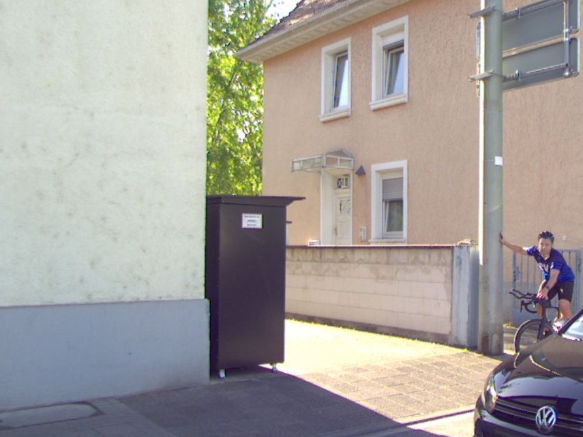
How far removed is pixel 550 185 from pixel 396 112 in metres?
4.80

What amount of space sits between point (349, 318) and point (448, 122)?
5.25 meters

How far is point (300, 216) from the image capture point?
1960 cm

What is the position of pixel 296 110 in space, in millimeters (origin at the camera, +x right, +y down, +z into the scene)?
(190, -2987, 19860)

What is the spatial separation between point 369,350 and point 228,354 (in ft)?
8.06

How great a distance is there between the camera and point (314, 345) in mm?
9734

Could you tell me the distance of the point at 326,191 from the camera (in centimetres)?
1865

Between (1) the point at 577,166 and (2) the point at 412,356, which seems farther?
(1) the point at 577,166

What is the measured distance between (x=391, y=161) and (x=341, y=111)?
244cm

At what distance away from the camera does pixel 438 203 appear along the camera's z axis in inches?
588

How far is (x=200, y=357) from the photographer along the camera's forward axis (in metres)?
7.24

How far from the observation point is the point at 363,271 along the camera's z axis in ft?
38.4

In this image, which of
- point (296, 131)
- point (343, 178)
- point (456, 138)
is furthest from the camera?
point (296, 131)

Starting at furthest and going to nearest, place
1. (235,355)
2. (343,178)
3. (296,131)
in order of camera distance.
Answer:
(296,131)
(343,178)
(235,355)

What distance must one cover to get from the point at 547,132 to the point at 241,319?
7832 mm

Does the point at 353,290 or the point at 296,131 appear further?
the point at 296,131

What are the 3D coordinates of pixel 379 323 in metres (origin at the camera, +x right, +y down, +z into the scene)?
(1.49, 1.71, 11.29)

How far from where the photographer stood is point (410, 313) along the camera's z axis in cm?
1066

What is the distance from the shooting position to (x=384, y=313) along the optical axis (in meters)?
11.2

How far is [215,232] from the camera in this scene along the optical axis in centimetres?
770

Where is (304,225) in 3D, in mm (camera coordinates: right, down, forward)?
(391, 189, 19388)

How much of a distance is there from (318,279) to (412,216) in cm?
381

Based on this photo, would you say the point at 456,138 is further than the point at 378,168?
No
